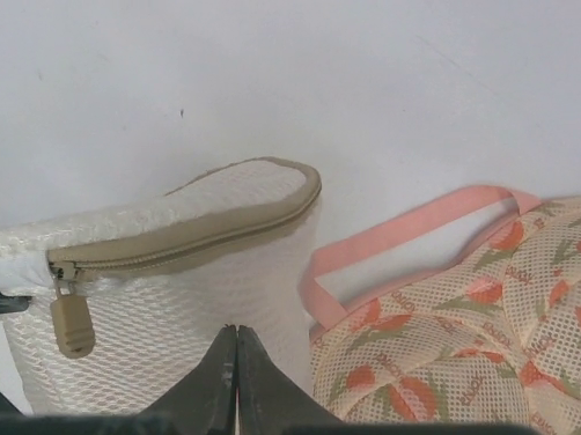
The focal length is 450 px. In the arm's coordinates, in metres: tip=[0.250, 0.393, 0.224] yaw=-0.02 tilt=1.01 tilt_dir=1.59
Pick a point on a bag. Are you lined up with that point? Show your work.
Bag: pixel (135, 286)
Spot straight below the gripper: (258, 339)
Error right in the image ≈ -0.029 m
Error up in the image ≈ 0.015 m
Image right, in the arm's axes = (cos(yaw), sin(yaw)) = (cos(-0.02), sin(-0.02)) = (1.000, -0.020)
Image up, in the arm's axes = (-sin(yaw), cos(yaw)) = (0.020, 1.000)
Move = error right × image right + error up × image up = -0.029 × (1.000, -0.020) + 0.015 × (0.020, 1.000) = (-0.029, 0.016) m
Goal = tip + move = (0.250, 0.393) + (-0.029, 0.016) = (0.221, 0.409) m
Distance to move = √((-0.029)² + 0.016²) = 0.033 m
Lined up (within 0.02 m)? 0.033 ≥ 0.02, so no
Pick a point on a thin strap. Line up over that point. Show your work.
Thin strap: pixel (344, 253)
Spot straight below the gripper: (258, 339)
Error right in the image ≈ 0.068 m
Error up in the image ≈ 0.066 m
Image right, in the arm's axes = (cos(yaw), sin(yaw)) = (cos(-0.02), sin(-0.02)) = (1.000, -0.020)
Image up, in the arm's axes = (-sin(yaw), cos(yaw)) = (0.020, 1.000)
Move = error right × image right + error up × image up = 0.068 × (1.000, -0.020) + 0.066 × (0.020, 1.000) = (0.069, 0.065) m
Goal = tip + move = (0.250, 0.393) + (0.069, 0.065) = (0.319, 0.458) m
Distance to move = √(0.069² + 0.065²) = 0.095 m
Lined up to begin with (within 0.02 m)? 0.095 ≥ 0.02, so no
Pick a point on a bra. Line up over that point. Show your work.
Bra: pixel (495, 338)
Spot straight below the gripper: (258, 339)
Error right in the image ≈ 0.164 m
Error up in the image ≈ 0.000 m
Image right, in the arm's axes = (cos(yaw), sin(yaw)) = (cos(-0.02), sin(-0.02)) = (1.000, -0.020)
Image up, in the arm's axes = (-sin(yaw), cos(yaw)) = (0.020, 1.000)
Move = error right × image right + error up × image up = 0.164 × (1.000, -0.020) + 0.000 × (0.020, 1.000) = (0.164, -0.003) m
Goal = tip + move = (0.250, 0.393) + (0.164, -0.003) = (0.414, 0.390) m
Distance to move = √(0.164² + (-0.003)²) = 0.164 m
Lined up to begin with (within 0.02 m)? 0.164 ≥ 0.02, so no
